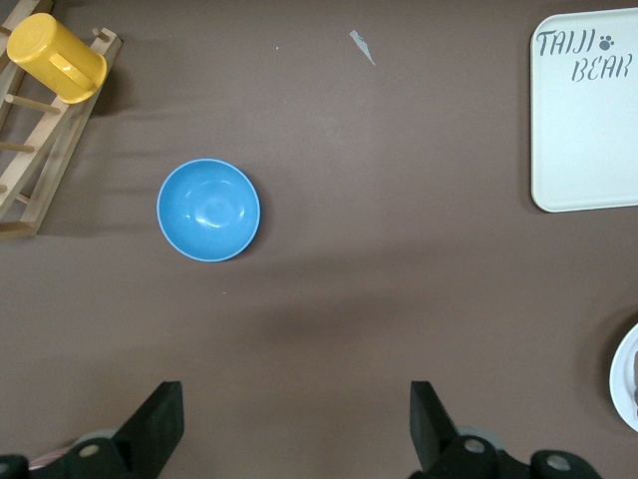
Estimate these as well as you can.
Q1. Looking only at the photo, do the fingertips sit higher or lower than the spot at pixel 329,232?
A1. lower

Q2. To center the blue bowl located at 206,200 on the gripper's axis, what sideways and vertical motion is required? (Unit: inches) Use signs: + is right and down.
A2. [-6.0, -3.5]

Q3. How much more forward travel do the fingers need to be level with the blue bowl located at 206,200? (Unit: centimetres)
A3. 38.3

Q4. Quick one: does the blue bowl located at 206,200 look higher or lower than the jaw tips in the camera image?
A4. higher

